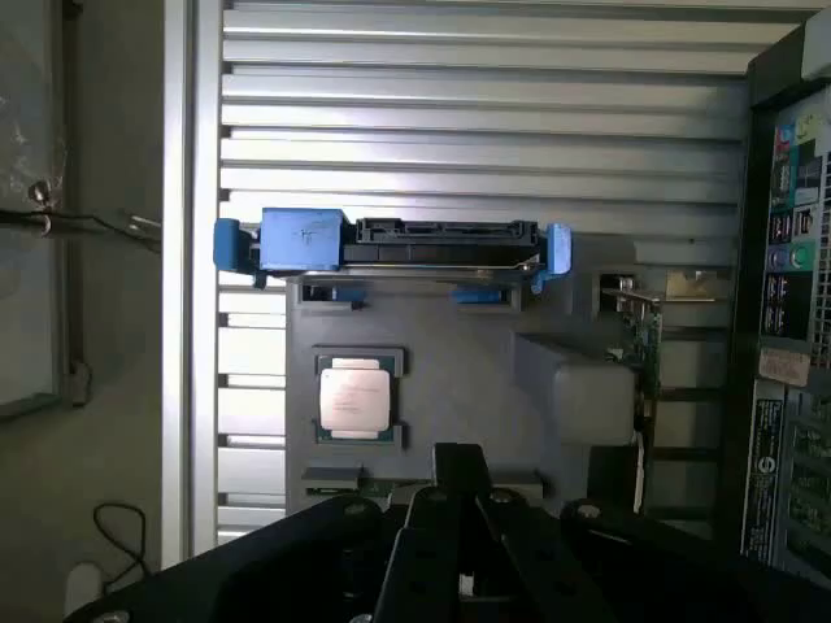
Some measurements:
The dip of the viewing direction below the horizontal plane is 88°.
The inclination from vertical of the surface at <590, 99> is 90°.
